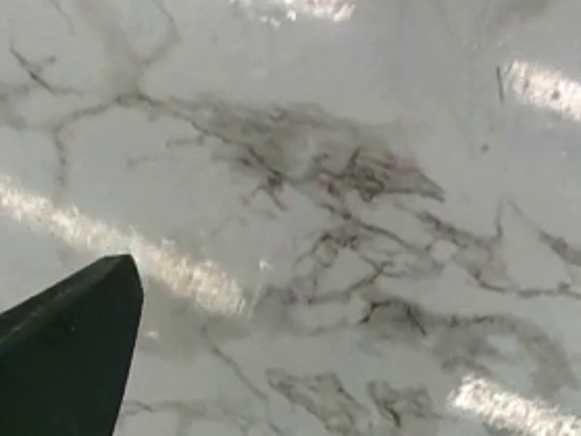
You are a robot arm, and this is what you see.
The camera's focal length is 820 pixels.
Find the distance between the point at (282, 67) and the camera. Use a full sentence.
The depth of the point at (282, 67) is 323 millimetres.
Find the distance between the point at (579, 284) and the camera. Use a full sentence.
The depth of the point at (579, 284) is 306 millimetres.
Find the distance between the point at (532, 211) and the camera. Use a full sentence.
The depth of the point at (532, 211) is 308 millimetres.
